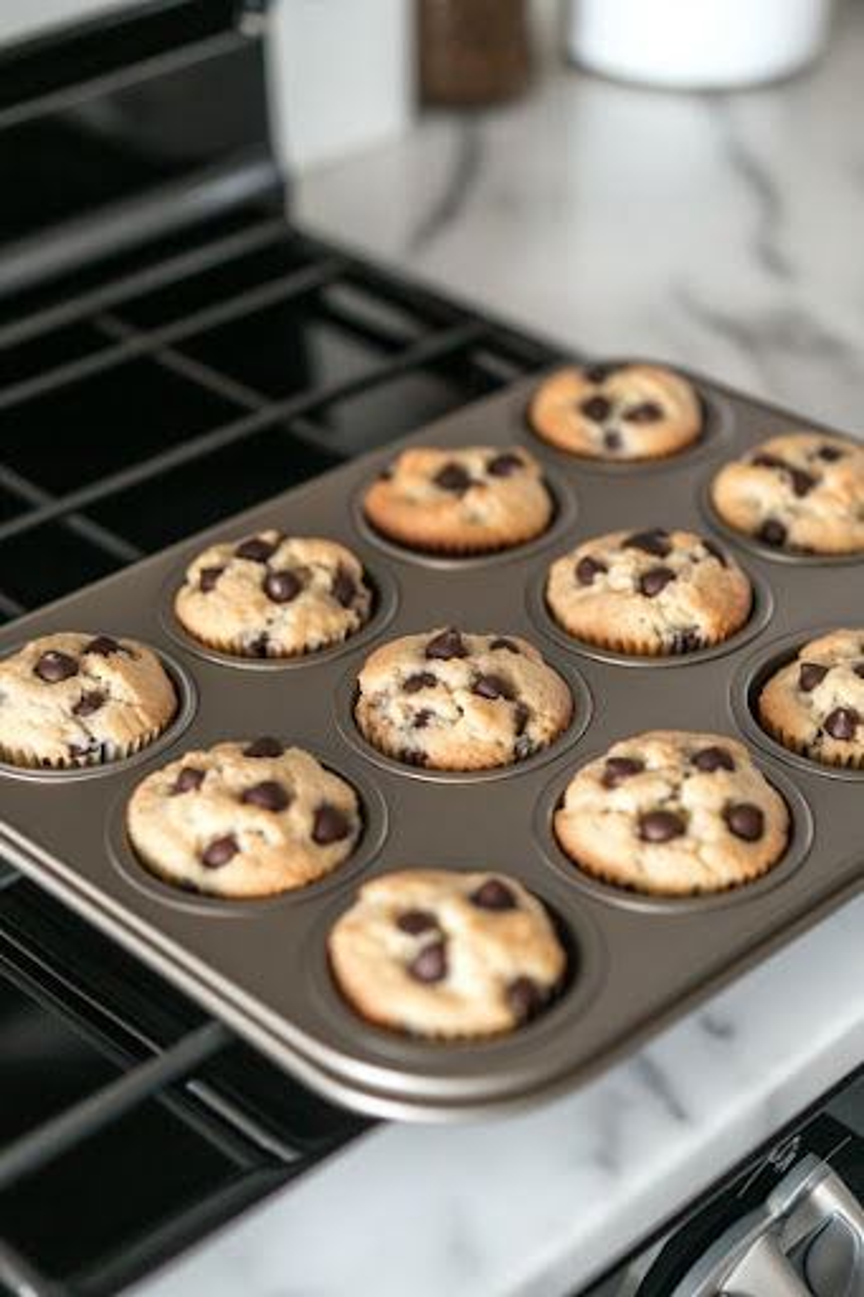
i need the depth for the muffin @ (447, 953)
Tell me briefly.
The depth of the muffin @ (447, 953) is 87.8 cm.
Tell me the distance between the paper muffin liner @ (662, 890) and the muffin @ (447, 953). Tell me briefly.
The distance of the paper muffin liner @ (662, 890) from the muffin @ (447, 953) is about 7.4 cm.
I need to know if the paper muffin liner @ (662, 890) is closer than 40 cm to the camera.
no
